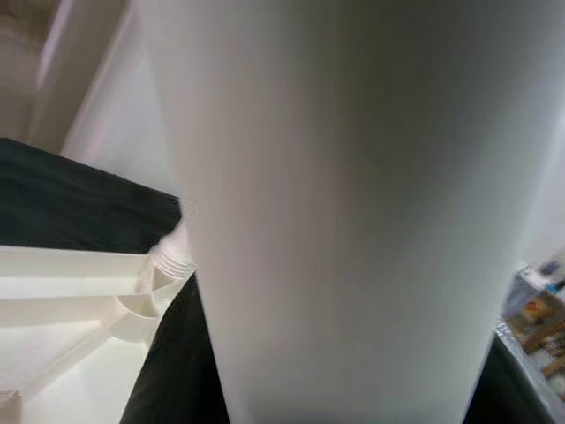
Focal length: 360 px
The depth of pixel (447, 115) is 4.3cm.
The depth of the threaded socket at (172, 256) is 37.1cm.
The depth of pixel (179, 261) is 37.5cm.
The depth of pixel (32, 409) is 24.5cm.
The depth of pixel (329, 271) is 5.1cm.
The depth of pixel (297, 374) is 6.2cm.
